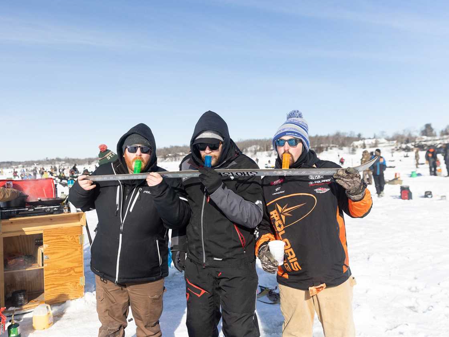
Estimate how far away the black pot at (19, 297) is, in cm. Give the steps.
Opposite edges: (10, 298), (27, 298)
Physical size ~ 24.7 cm
Size in pixels = 27 - 10 = 17 px
Focal length ~ 320 px
Distance from the camera = focal length * physical size / size in pixels = 320 * 24.7 / 17 = 464.9 cm
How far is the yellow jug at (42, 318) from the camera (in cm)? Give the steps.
Opposite edges: (42, 303), (42, 330)
Physical size ~ 33.1 cm
Size in pixels = 330 - 303 = 27 px
Distance from the camera = focal length * physical size / size in pixels = 320 * 33.1 / 27 = 392.3 cm
